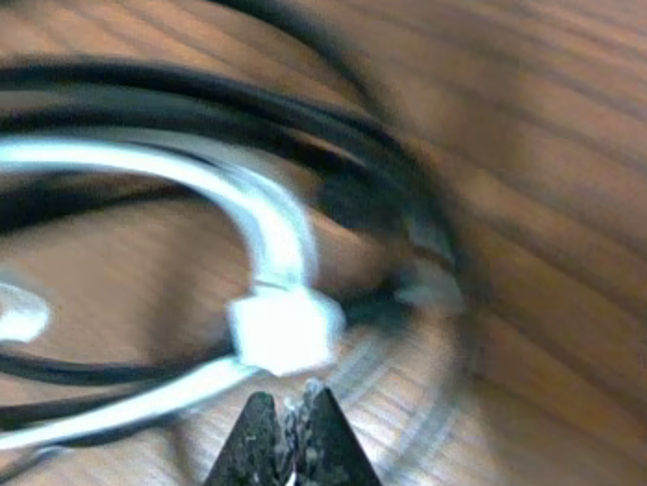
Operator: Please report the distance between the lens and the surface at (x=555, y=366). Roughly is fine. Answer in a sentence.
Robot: The depth of the surface at (x=555, y=366) is 14cm.
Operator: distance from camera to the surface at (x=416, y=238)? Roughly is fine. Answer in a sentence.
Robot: The distance between the lens and the surface at (x=416, y=238) is 16cm.
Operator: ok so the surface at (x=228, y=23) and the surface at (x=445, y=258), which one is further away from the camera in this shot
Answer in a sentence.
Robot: In terms of distance to the camera, between the surface at (x=228, y=23) and the surface at (x=445, y=258) the larger belongs to the surface at (x=228, y=23).
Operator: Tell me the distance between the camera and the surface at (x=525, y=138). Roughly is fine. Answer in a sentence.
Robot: The distance between the lens and the surface at (x=525, y=138) is 16cm.
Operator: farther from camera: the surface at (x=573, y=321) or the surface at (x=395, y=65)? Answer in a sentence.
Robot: Seen from the camera, of the surface at (x=573, y=321) and the surface at (x=395, y=65) the further one is the surface at (x=395, y=65).
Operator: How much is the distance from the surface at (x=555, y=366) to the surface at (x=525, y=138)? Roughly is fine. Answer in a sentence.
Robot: The distance of the surface at (x=555, y=366) from the surface at (x=525, y=138) is about 6cm.
